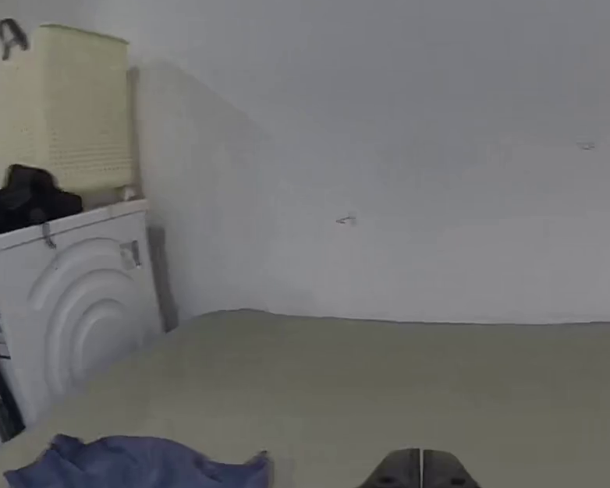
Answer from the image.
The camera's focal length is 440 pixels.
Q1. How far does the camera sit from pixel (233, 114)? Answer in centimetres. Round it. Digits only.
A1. 128

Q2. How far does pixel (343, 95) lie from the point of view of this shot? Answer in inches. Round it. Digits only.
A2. 45

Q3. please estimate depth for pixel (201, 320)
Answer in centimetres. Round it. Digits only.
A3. 125

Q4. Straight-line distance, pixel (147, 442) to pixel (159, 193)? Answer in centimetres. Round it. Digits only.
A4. 94

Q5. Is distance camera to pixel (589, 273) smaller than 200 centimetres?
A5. Yes

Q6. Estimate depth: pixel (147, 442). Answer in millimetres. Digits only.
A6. 644

